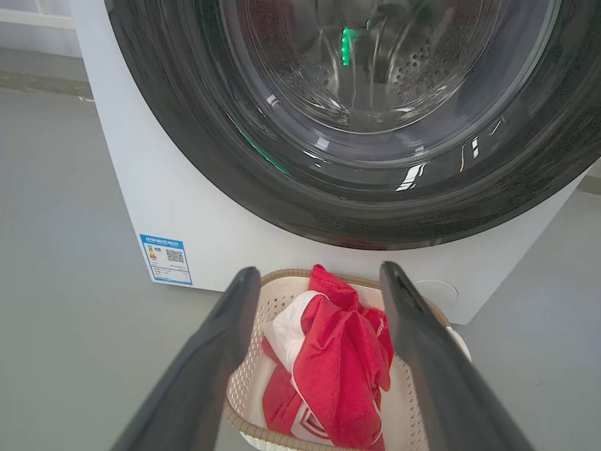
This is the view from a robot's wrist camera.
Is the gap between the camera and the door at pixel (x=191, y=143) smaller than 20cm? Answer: No
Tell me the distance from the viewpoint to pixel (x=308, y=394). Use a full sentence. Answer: Pixel (x=308, y=394) lies at roughly 33.2cm from the camera.
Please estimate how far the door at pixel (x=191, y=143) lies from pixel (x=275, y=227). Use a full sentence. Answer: The vector from the door at pixel (x=191, y=143) to pixel (x=275, y=227) has a length of 15.4cm.
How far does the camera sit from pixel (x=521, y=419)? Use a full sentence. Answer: Measured from the camera, pixel (x=521, y=419) is 41.4cm away.
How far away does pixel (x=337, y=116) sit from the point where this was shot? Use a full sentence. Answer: In camera coordinates, pixel (x=337, y=116) has a depth of 33.8cm.
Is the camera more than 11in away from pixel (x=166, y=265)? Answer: Yes
